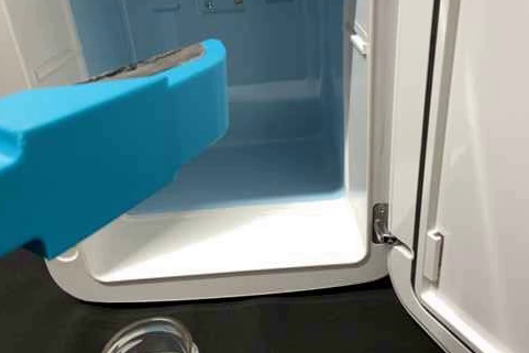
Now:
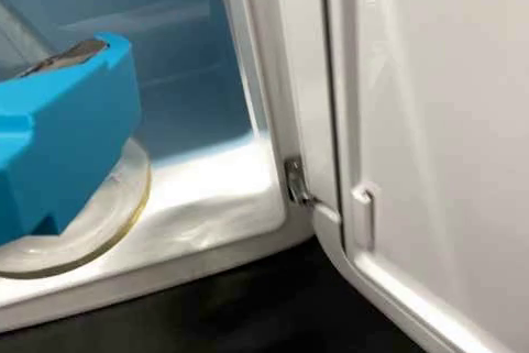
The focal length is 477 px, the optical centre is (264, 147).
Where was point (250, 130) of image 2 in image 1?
[341, 187]
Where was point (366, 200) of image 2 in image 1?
[438, 239]
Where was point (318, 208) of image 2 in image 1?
[396, 247]
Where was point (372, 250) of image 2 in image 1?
[437, 285]
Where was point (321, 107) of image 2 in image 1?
[413, 165]
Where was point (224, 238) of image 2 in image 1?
[313, 262]
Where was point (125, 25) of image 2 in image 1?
[253, 94]
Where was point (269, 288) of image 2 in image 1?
[343, 312]
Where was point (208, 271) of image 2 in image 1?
[296, 288]
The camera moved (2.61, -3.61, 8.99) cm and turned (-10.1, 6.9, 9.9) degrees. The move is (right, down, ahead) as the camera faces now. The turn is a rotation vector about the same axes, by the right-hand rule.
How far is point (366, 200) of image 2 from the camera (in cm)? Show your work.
In image 1: (438, 239)
Lens distortion: small
Without the rotation = (438, 239) rotated by (10.1, -6.9, -9.9) degrees = (379, 128)
Disparity in y = 128 - 200 = -72 px
Pixels from centre = 128 - 147 = -19 px
Depth = (focal length * move down - pixels from centre * move ahead) / disparity = (477 * (-3.61) - (-19) * 8.99) / (-72) = (-1721.97 - (-170.81)) / (-72) = -1551.16 / (-72) = 21.5 cm
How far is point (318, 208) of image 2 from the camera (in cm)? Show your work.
In image 1: (396, 247)
Lens distortion: small
Without the rotation = (396, 247) rotated by (10.1, -6.9, -9.9) degrees = (342, 142)
Disparity in y = 142 - 208 = -66 px
Pixels from centre = 142 - 147 = -5 px
Depth = (focal length * move down - pixels from centre * move ahead) / disparity = (477 * (-3.61) - (-5) * 8.99) / (-66) = (-1721.97 - (-44.95)) / (-66) = -1677.02 / (-66) = 25.4 cm
